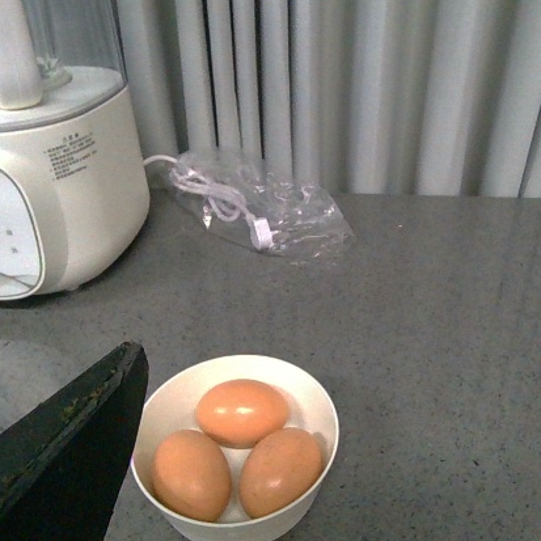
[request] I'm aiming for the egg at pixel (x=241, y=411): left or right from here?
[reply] left
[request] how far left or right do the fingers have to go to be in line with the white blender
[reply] left 22.6 cm
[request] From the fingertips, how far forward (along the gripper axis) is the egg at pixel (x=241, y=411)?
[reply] 14.5 cm
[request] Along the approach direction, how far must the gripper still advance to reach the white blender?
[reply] 28.1 cm
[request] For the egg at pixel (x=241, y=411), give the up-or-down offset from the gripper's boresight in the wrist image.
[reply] down 17.7 cm
